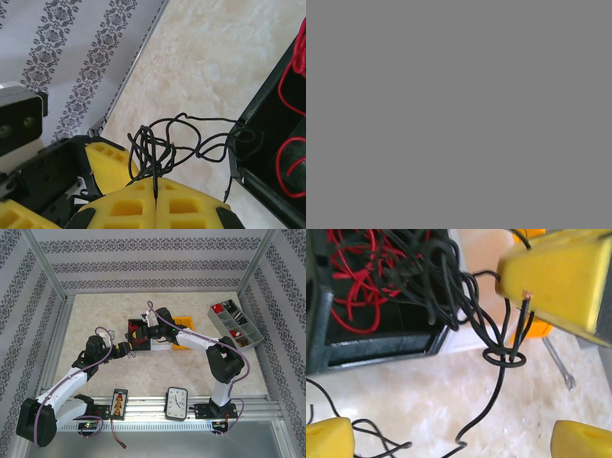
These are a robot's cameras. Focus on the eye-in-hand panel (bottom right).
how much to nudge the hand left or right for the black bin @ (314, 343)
left: 8.1cm
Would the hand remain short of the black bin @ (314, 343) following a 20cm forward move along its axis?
no
